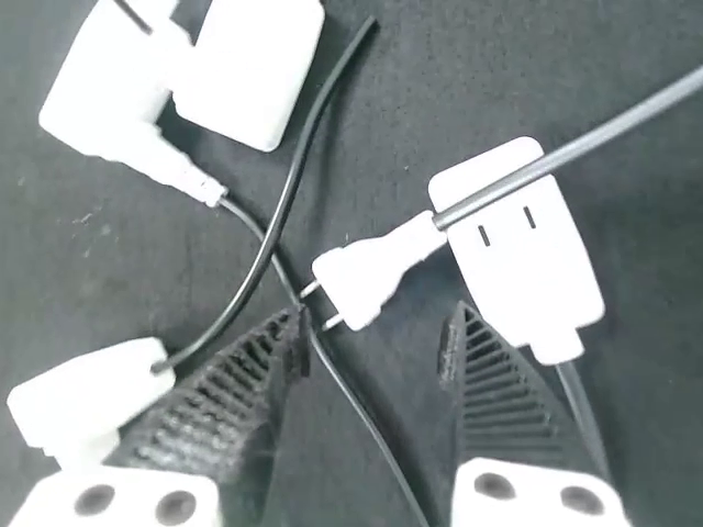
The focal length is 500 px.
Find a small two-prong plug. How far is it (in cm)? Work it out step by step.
Position in the image: (365, 280)
Endpoints: (329, 300), (435, 228)
Size in the image = √((435 - 329)² + (300 - 228)²) = 128 px
Real size ≈ 3.7 cm
Distance = focal length × real size / size in the image = 500 × 3.7 / 128 = 14.5 cm
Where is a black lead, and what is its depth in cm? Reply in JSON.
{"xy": [276, 235], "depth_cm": 16.0}
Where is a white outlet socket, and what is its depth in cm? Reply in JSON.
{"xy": [516, 247], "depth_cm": 12.8}
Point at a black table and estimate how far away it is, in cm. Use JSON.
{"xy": [549, 66], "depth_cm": 14.0}
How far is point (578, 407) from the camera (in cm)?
13.7
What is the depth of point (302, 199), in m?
0.16
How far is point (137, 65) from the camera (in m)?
0.15
